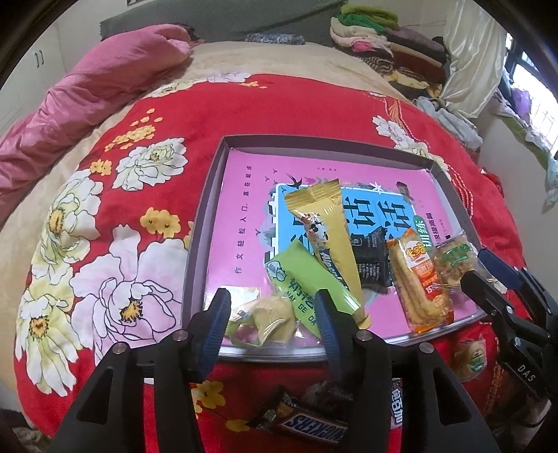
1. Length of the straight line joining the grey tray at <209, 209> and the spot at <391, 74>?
Straight line: 162.8 centimeters.
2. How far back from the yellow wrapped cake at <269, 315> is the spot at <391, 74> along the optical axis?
Looks like 87.3 centimeters.
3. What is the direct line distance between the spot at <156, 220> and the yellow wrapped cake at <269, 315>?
Around 13.6 centimeters, point to point.
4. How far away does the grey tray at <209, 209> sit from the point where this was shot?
Depth: 18.9 centimeters.
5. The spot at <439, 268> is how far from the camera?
15.0 centimeters, roughly.
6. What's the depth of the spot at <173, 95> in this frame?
It's 35.5 centimeters away.
